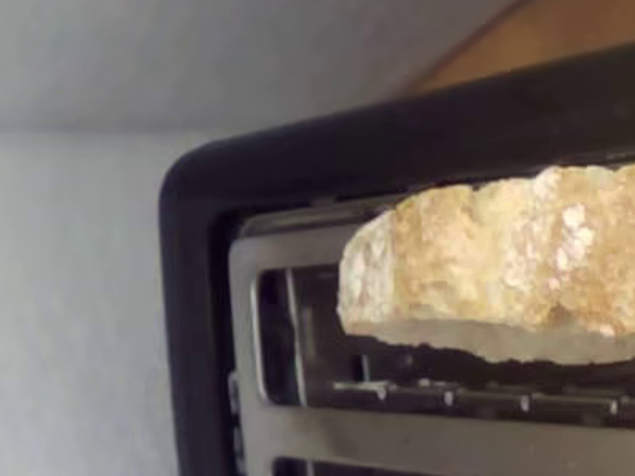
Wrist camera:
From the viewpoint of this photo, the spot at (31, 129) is 64.8 centimeters away.
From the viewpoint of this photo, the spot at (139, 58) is 61.8 centimeters away.
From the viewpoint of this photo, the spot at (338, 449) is 46.0 centimeters away.
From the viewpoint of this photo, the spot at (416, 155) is 42.7 centimeters away.
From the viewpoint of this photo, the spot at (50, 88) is 61.5 centimeters away.
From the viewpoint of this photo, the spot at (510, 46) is 73.4 centimeters away.
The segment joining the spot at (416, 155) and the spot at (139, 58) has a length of 23.8 centimeters.
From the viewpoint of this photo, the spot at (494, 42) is 74.1 centimeters away.
